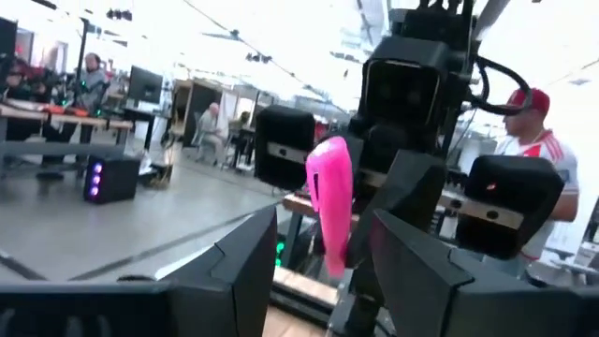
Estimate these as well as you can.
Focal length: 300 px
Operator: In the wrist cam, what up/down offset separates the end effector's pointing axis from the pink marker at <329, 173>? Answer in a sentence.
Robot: Seen from the wrist camera, the pink marker at <329, 173> sits off the gripper axis vertically, at 13 millimeters up.
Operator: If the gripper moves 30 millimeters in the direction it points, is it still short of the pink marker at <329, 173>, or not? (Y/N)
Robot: N
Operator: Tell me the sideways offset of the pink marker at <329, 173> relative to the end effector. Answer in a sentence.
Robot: In the left-right direction, the pink marker at <329, 173> is displaced from the claw by 1 millimeter right.
